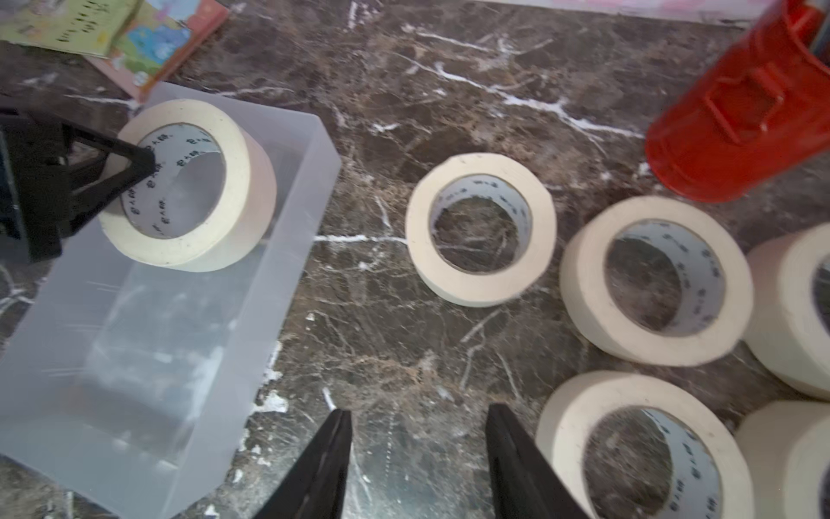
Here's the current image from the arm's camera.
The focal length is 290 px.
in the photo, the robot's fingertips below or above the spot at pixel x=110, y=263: below
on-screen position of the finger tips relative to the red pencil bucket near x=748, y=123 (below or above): below
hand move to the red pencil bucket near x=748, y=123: 21.5 cm to the right; 7.8 cm up; 14.3 cm forward
